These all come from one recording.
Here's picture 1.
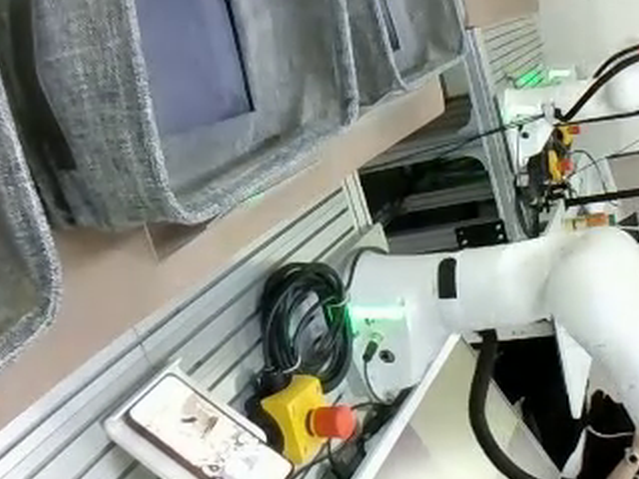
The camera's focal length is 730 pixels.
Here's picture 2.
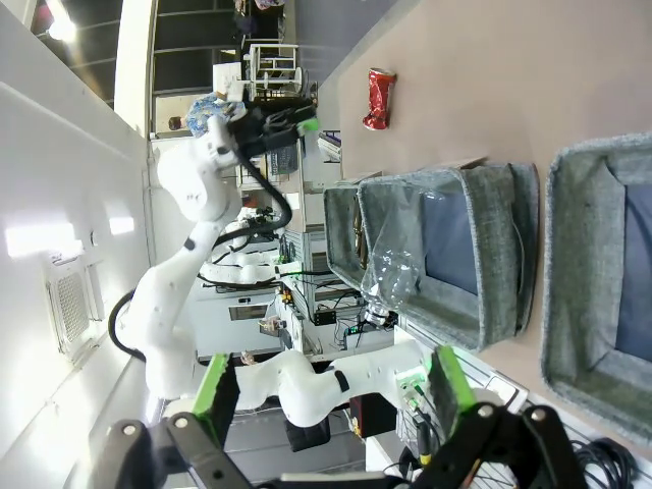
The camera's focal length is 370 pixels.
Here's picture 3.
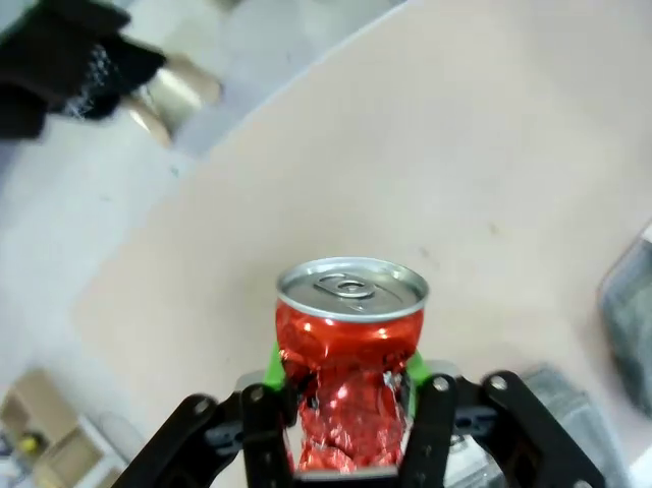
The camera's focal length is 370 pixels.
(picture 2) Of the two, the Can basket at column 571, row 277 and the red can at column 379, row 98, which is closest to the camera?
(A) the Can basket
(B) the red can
A
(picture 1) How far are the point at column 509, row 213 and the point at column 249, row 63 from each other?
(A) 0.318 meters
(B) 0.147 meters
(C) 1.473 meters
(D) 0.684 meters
C
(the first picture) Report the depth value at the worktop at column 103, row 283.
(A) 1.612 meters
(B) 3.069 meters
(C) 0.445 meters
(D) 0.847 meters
C
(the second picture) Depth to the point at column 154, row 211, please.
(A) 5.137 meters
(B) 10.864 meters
A
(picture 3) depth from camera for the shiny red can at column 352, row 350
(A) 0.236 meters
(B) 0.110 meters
B
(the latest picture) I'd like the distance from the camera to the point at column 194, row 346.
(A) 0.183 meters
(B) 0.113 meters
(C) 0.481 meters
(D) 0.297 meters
D
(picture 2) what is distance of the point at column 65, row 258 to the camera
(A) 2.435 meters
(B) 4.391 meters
A
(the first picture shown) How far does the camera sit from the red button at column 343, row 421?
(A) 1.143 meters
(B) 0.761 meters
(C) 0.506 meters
B
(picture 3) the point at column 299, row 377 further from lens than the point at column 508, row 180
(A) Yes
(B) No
B
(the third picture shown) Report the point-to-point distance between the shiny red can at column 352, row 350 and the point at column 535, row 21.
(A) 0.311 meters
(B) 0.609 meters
A
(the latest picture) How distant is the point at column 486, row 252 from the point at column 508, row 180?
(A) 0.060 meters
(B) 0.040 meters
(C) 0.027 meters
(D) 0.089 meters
A
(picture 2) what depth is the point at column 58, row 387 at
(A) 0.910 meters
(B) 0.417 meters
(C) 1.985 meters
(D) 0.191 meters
C
